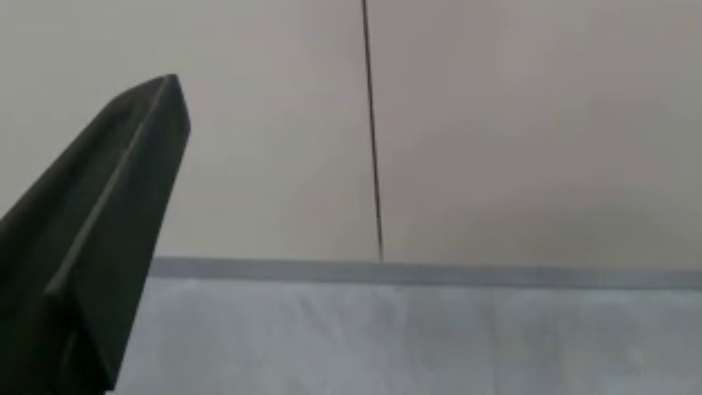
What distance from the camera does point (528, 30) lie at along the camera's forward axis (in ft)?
1.735

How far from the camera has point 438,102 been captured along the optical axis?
58.7cm

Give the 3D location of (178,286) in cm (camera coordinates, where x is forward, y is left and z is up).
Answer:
(86.3, 19.5, -9.8)

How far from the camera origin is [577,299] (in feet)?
2.683

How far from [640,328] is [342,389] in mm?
325

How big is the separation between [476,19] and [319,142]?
0.589ft

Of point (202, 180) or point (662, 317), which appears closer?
point (202, 180)

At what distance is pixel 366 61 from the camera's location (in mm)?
561

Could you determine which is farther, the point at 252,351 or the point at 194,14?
the point at 252,351

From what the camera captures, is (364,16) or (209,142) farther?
(209,142)

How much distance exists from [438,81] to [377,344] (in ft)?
1.108

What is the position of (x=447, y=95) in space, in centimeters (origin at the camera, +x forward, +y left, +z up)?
(58.2, -7.7, 8.3)

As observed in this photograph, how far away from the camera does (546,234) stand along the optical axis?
70.3 centimetres

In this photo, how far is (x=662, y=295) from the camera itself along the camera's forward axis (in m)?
0.811

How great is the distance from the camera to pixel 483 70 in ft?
1.836

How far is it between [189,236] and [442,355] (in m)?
0.289

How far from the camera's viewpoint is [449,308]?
82.0 centimetres

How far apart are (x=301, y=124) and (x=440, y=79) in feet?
0.408

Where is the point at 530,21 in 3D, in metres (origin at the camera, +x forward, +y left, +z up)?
(0.522, -0.131, 0.130)

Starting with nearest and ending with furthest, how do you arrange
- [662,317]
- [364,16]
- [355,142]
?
1. [364,16]
2. [355,142]
3. [662,317]

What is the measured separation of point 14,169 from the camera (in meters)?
0.677

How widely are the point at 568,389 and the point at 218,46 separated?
485mm

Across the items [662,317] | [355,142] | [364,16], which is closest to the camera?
[364,16]
